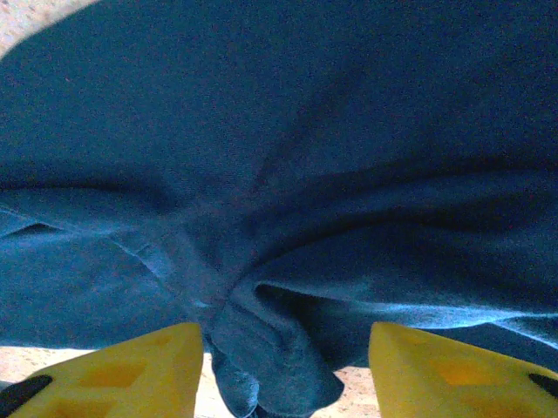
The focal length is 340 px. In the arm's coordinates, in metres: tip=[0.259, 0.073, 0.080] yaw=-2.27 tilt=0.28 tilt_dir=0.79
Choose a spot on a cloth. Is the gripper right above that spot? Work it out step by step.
Cloth: at (288, 174)
Going straight down, the gripper lands at: (308, 276)
Gap right in the picture ~ -0.017 m
Gap up in the picture ~ 0.025 m
Picture right, in the arm's axes = (cos(yaw), sin(yaw)) = (cos(-2.27), sin(-2.27)) = (-0.644, -0.765)
Picture up, in the arm's axes = (-sin(yaw), cos(yaw)) = (0.765, -0.644)
Move = gap right * picture right + gap up * picture up = -0.017 * (-0.644, -0.765) + 0.025 * (0.765, -0.644) = (0.030, -0.003) m
Target = tip + move = (0.259, 0.073) + (0.030, -0.003) = (0.289, 0.070) m
Distance to move = sqrt(0.030**2 + (-0.003)**2) = 0.030 m
Lined up (within 0.02 m)? 0.030 >= 0.02, so no
